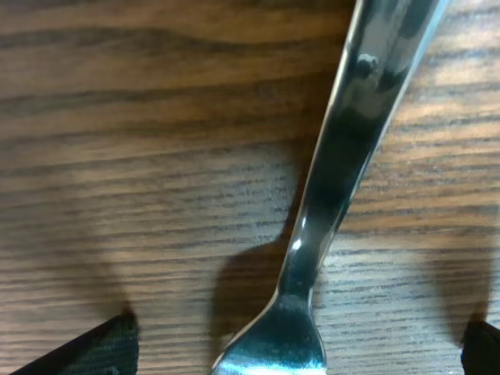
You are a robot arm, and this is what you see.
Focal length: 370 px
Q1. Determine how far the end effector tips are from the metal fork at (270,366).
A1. Looks like 0.6 in.

